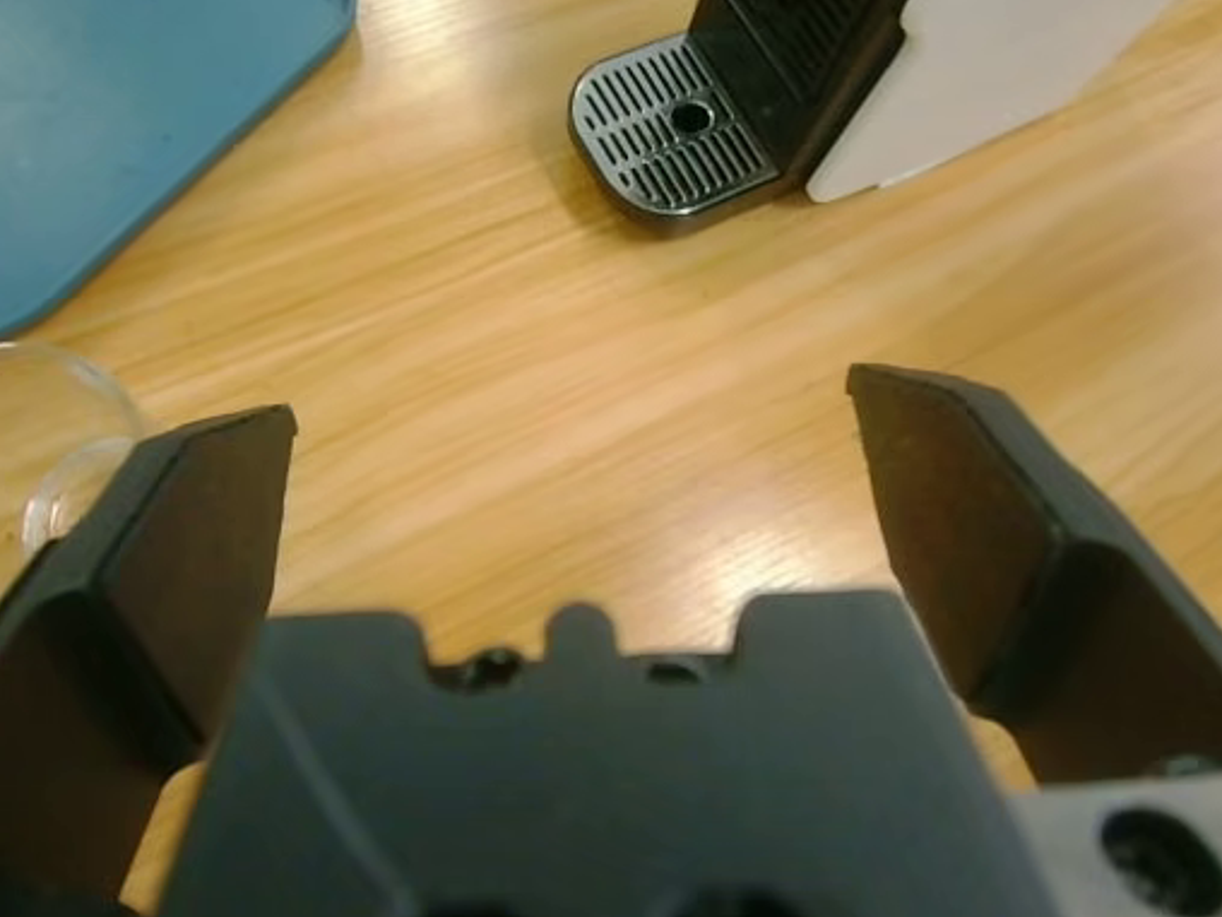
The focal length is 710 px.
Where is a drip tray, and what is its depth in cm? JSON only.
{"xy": [665, 135], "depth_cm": 31.3}
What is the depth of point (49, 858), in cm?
6.8
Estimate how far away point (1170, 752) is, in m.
0.063
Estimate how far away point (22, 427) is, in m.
0.267
